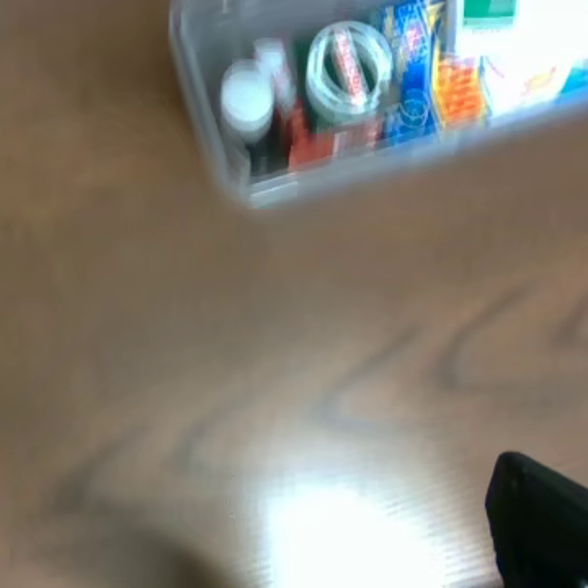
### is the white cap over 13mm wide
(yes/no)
Yes.

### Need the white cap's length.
45mm.

